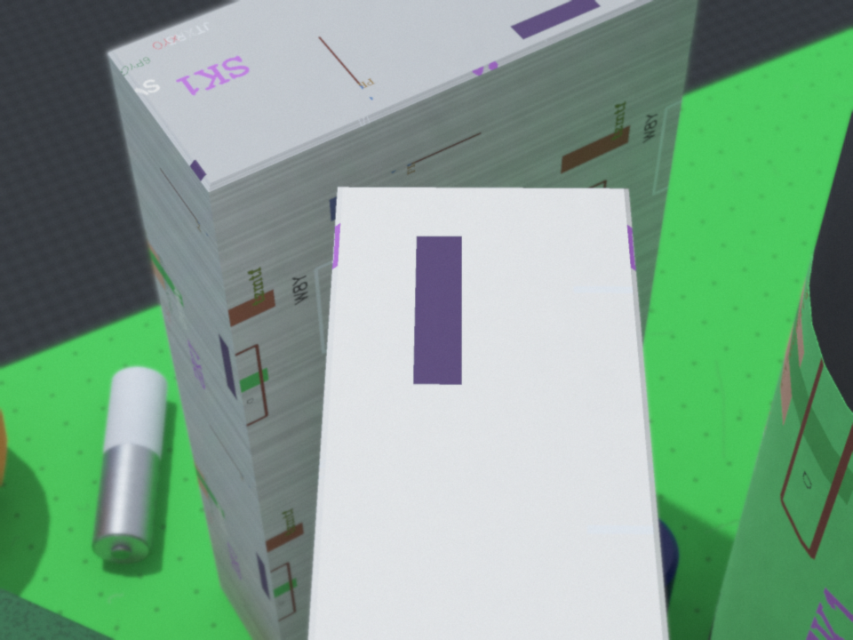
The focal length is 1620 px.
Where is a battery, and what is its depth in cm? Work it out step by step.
Position in the image: (130, 467)
Opposite edges: (102, 462), (159, 468)
Apparent size = √((159 − 102)² + (468 − 462)²) = 57 px
Actual size ≈ 1.4 cm
Distance from the camera = focal length × actual size ÷ apparent size = 1620 × 1.4 ÷ 57 = 39.8 cm
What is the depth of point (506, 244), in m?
0.219
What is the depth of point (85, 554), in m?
0.398
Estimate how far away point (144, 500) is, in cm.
39.4
